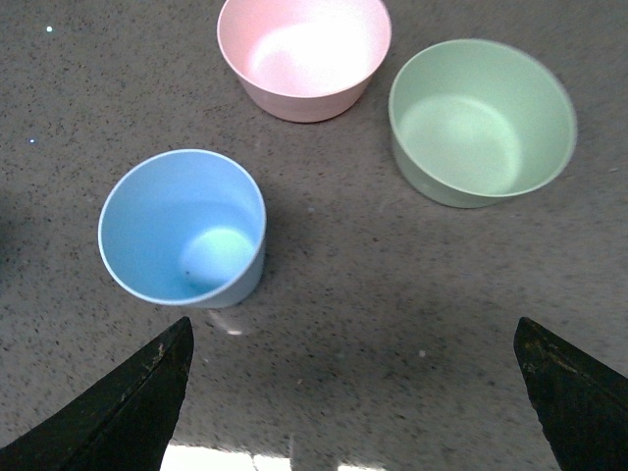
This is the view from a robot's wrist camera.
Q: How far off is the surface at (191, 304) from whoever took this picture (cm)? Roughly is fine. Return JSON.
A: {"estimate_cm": 18}
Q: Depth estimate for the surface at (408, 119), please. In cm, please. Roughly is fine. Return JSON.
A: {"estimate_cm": 29}
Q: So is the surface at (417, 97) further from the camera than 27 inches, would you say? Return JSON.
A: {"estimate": false}
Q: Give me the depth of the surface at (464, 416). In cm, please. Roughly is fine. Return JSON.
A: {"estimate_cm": 23}
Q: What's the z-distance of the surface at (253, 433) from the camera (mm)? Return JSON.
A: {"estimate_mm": 224}
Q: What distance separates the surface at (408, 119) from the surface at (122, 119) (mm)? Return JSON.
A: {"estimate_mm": 215}
